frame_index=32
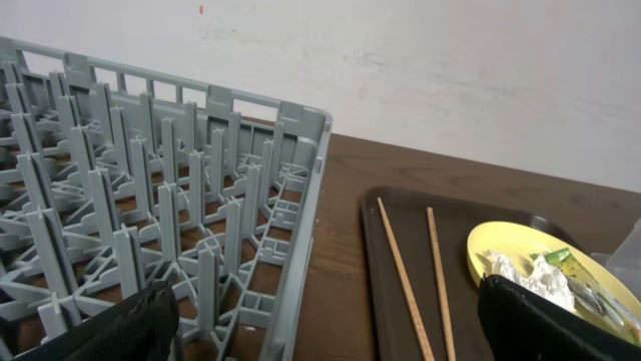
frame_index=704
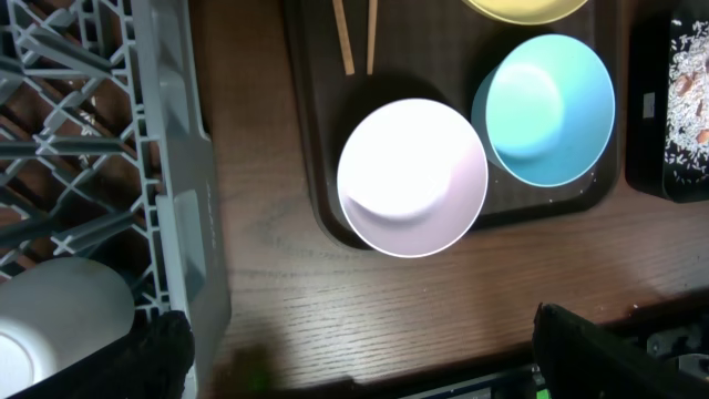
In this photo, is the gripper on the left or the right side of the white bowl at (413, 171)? Left.
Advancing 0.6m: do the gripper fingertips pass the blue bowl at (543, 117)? Yes.
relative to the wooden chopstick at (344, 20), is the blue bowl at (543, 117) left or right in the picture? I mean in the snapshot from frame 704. Right.
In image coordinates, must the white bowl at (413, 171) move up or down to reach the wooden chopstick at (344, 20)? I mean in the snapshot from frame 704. Up.
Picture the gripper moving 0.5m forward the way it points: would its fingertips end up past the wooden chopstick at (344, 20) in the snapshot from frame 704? Yes.
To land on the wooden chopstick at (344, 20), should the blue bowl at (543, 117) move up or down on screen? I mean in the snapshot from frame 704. Up.
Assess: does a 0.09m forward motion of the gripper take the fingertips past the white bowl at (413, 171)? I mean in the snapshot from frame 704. No.
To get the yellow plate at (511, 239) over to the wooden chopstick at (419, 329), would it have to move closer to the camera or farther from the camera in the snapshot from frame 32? Closer.
